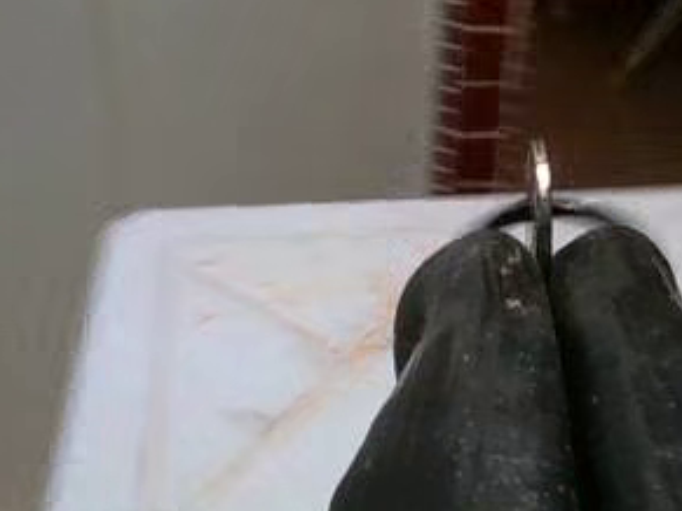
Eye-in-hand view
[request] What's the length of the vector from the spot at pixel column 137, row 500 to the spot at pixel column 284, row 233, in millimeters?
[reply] Measured in 3D, the distance from the spot at pixel column 137, row 500 to the spot at pixel column 284, row 233 is 165 mm.
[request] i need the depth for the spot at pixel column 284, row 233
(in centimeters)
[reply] The spot at pixel column 284, row 233 sits 44.1 cm from the camera.
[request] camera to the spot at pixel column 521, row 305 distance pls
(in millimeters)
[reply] The camera is separated from the spot at pixel column 521, row 305 by 77 mm.
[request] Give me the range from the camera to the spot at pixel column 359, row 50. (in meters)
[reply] The camera sees the spot at pixel column 359, row 50 at a depth of 0.841 m.
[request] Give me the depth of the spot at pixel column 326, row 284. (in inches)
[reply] Looking through the camera, the spot at pixel column 326, row 284 is about 16.0 in away.
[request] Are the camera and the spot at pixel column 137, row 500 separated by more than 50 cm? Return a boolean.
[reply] False
